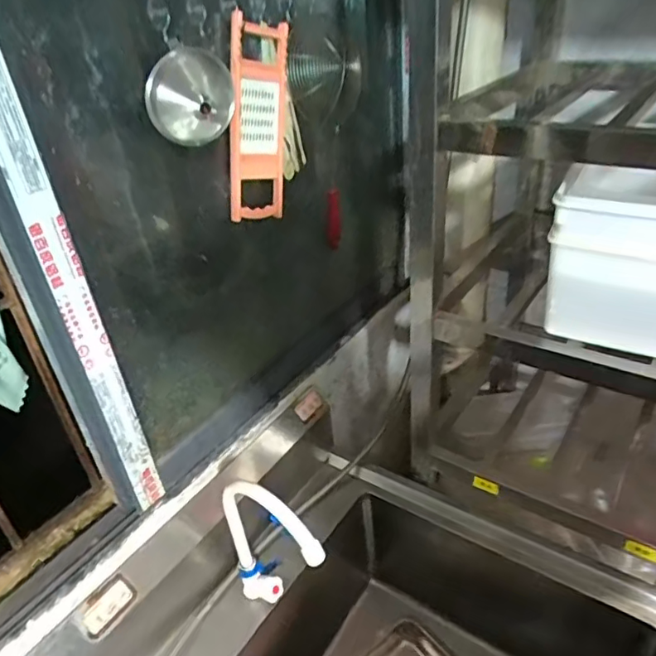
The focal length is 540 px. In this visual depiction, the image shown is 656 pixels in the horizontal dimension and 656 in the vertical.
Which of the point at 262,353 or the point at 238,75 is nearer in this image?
the point at 238,75

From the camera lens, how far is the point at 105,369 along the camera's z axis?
2.210 ft

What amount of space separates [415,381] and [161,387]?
1.452 feet

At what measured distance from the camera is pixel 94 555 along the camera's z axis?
0.741 meters

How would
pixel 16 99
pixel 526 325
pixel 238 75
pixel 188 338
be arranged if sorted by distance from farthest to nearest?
pixel 526 325 → pixel 188 338 → pixel 238 75 → pixel 16 99

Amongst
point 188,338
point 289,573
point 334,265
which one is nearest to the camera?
point 188,338

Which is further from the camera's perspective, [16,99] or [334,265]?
[334,265]

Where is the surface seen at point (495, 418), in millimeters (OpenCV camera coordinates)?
(425, 230, 1357)

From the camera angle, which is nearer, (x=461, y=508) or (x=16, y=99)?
(x=16, y=99)

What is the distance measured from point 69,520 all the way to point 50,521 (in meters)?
0.026

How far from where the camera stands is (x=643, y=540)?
810 mm

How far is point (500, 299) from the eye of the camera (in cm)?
133.6

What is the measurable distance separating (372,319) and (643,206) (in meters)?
0.659

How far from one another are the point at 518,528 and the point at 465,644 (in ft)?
0.948

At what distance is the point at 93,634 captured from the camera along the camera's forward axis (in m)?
0.687

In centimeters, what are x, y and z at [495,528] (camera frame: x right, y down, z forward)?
(28.3, 33.9, 90.4)

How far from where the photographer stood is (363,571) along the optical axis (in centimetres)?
110.7

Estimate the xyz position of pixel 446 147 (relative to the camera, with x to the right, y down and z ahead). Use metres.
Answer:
(0.160, -0.245, 0.727)

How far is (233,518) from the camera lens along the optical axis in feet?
2.558

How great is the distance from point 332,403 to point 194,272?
476 mm

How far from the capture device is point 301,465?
1067mm

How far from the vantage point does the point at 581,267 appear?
0.674 meters

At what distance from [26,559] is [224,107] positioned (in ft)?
2.250
